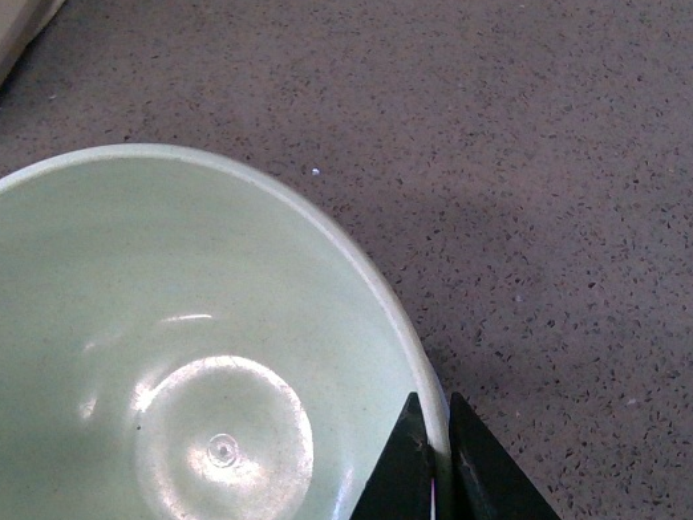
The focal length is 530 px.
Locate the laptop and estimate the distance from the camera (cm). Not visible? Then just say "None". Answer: None
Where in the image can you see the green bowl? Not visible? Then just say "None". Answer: (152, 403)
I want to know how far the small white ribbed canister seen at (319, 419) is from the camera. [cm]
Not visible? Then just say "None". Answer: None
